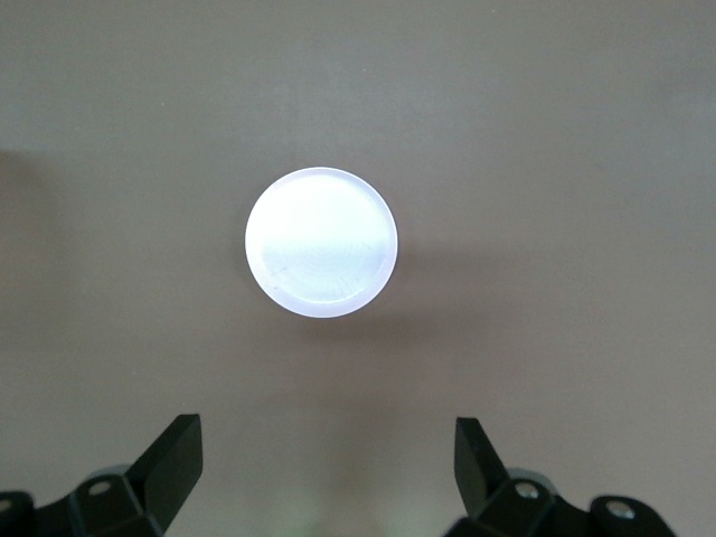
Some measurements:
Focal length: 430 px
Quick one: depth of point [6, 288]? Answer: roughly 554 millimetres
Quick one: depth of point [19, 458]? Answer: roughly 608 millimetres
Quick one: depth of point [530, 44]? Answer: roughly 493 millimetres
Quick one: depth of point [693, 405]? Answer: roughly 593 millimetres
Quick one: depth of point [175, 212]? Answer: roughly 533 millimetres
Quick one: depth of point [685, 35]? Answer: roughly 492 millimetres
